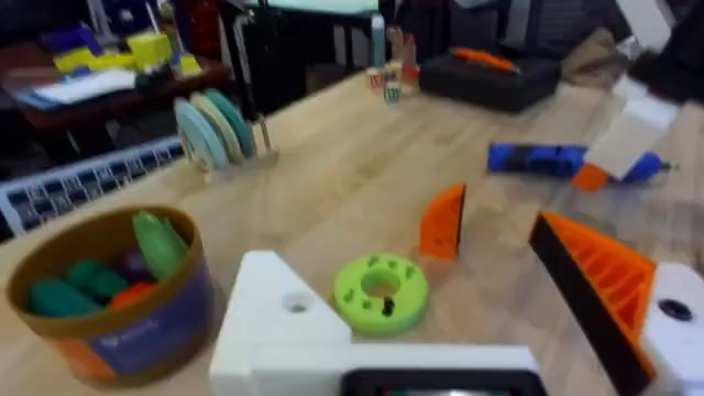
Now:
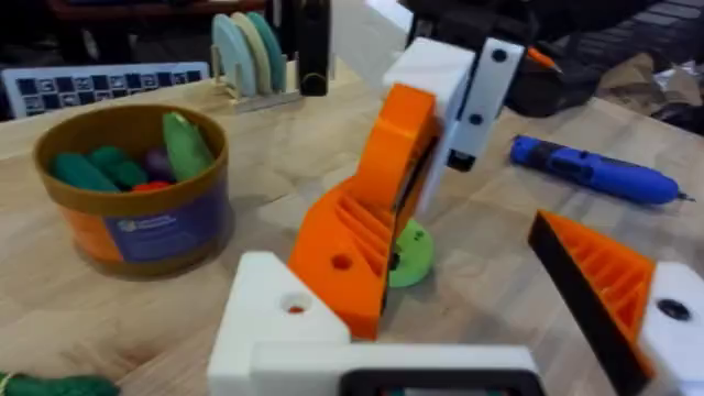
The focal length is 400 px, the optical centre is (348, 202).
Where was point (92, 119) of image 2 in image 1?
[65, 238]
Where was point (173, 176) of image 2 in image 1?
[151, 275]
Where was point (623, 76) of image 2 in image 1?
[586, 54]
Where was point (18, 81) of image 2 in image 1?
[10, 198]
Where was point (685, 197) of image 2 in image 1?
[669, 166]
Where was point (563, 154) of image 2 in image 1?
[539, 154]
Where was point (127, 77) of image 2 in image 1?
[111, 166]
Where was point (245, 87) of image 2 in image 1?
[217, 160]
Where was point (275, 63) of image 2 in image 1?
[240, 131]
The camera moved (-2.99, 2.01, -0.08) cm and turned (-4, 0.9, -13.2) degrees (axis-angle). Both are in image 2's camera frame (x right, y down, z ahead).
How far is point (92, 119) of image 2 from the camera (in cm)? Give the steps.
Same point in image 1: (65, 238)
Lens distortion: small
Corrected for the turn = (65, 238) rotated by (4, -0.9, 13.2) degrees = (57, 143)
Parallax in x = 57 - 92 = -35 px
Pixels from centre = 57 - 348 = -291 px
Depth = (focal length * move right - pixels from centre * move ahead) / parallax = (400 * (-2.99) - (-291) * (-0.08)) / (-35) = (-1196 - 23.28) / (-35) = -1219.28 / (-35) = 34.8 cm
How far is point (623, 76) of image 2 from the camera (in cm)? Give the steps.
Same point in image 1: (586, 54)
Lens distortion: small
Corrected for the turn = (586, 54) rotated by (4, -0.9, 13.2) degrees = (614, 82)
Parallax in x = 614 - 623 = -9 px, too small to triangulate
Depth by eye ≈ 134.3 cm
